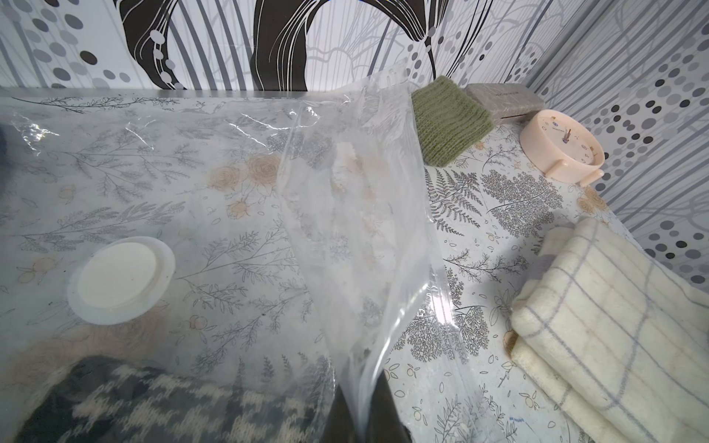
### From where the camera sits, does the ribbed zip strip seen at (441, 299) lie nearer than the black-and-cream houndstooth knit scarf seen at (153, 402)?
No.

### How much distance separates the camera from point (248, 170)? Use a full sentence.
Relative to the camera, point (248, 170) sits at a depth of 26.6 cm.

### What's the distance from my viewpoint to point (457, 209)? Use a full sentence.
The distance between the lens and point (457, 209) is 31.6 cm.

